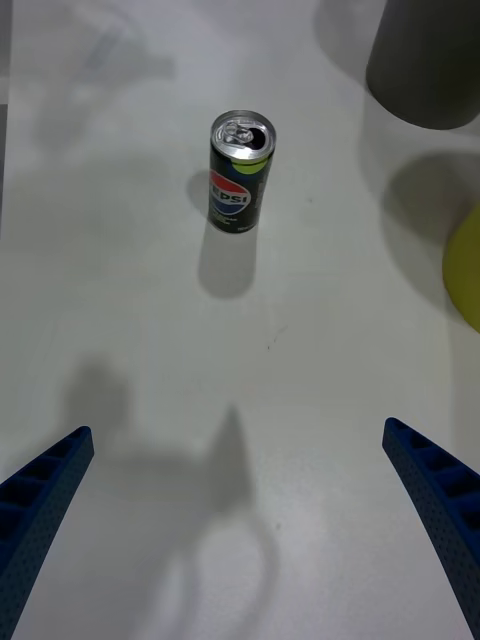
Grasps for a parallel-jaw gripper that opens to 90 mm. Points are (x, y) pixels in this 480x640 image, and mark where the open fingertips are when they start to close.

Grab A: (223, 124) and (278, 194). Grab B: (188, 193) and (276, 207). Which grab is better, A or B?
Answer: A

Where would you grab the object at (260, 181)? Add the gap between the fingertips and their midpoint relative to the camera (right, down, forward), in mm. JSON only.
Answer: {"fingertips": [[196, 154], [281, 170]], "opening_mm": 72, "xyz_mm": [3, -135, 330]}

